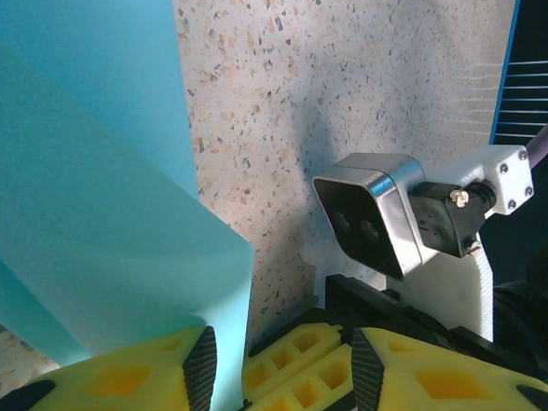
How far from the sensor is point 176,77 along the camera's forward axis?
0.104m

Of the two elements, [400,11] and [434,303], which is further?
[400,11]

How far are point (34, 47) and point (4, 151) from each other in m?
0.025

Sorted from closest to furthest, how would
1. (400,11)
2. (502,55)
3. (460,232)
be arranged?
(460,232) → (400,11) → (502,55)

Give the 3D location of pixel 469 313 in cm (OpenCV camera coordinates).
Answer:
(7.2, 4.0, 13.1)

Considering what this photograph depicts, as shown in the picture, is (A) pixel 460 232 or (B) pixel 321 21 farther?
(B) pixel 321 21

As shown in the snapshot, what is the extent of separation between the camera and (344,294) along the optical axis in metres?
0.172

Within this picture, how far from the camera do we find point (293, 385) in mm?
126

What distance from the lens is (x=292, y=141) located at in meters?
0.151

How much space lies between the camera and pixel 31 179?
0.226 feet

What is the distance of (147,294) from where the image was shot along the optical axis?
0.280 ft

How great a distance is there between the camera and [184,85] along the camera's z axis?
10.6 centimetres

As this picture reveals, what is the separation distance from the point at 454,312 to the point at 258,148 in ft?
0.320

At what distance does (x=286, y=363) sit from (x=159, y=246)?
0.084 metres

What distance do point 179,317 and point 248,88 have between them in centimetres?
7.9

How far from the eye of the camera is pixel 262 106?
13.3cm

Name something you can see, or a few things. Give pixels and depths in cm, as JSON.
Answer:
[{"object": "paper", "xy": [83, 194], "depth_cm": 7.6}]

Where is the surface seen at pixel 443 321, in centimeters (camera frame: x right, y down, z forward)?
(6.8, 4.7, 14.4)
